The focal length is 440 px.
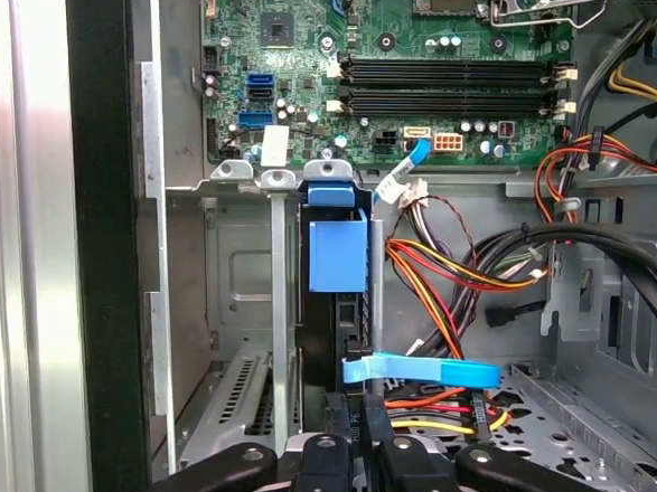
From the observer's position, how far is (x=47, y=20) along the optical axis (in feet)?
0.986

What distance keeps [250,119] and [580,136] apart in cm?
21.6

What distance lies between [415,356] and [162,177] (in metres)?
0.170

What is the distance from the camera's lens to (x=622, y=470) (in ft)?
0.657

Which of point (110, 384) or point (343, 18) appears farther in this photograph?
point (343, 18)

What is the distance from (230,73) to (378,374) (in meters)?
0.221

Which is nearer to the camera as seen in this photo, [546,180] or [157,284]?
[157,284]

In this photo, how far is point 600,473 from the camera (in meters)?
0.203

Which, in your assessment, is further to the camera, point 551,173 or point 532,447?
point 551,173

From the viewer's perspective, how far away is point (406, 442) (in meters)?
0.118

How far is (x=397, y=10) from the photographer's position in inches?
11.37

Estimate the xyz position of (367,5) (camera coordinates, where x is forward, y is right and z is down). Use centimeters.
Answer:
(28.8, 2.6, -15.8)

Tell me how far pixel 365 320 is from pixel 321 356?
0.021 metres

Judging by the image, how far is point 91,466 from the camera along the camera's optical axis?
0.149 m

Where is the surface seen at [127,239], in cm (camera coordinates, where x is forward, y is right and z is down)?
(14.2, -6.5, -0.2)

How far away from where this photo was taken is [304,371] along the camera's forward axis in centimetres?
16.9

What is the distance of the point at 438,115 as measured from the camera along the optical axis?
29.0cm

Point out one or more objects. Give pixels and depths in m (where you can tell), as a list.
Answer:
- flat blue cable (421, 369)
- disk (337, 256): 0.161 m
